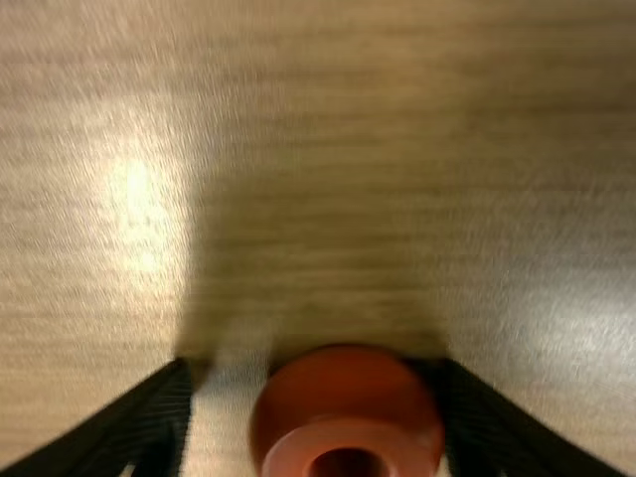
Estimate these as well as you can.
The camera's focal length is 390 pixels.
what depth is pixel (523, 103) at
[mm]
65 mm
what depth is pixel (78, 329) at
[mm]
88 mm
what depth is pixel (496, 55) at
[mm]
62 mm
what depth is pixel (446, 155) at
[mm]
69 mm
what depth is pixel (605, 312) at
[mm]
83 mm
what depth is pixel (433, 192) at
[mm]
72 mm
